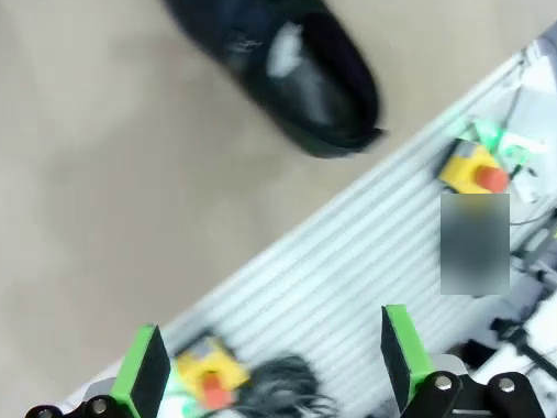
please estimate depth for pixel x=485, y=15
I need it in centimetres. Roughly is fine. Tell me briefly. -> In camera coordinates, pixel x=485, y=15 has a depth of 38 centimetres.
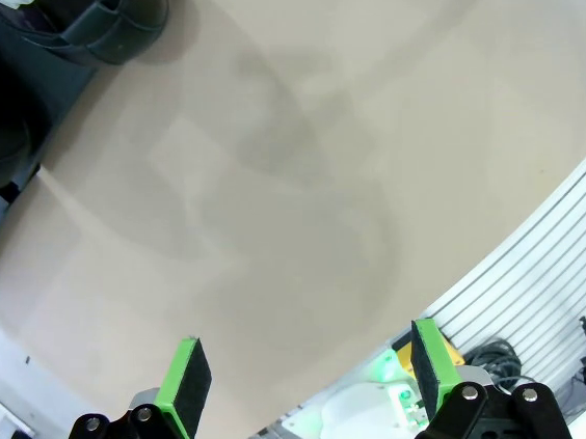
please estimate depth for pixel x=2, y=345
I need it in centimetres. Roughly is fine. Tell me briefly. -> In camera coordinates, pixel x=2, y=345 has a depth of 150 centimetres.
